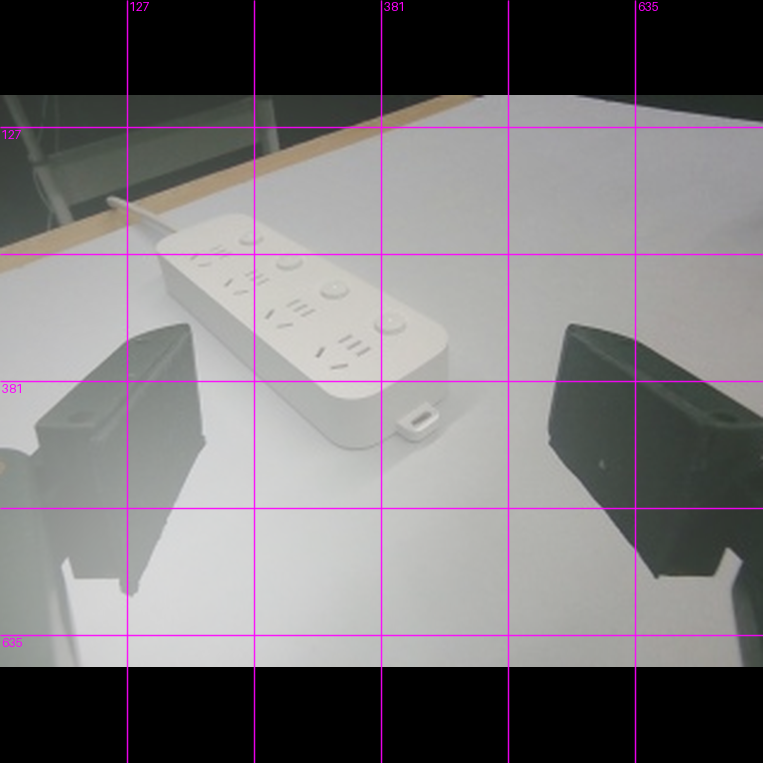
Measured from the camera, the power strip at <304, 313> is 26.4 cm away.
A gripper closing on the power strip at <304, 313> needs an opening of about 7.5 cm.
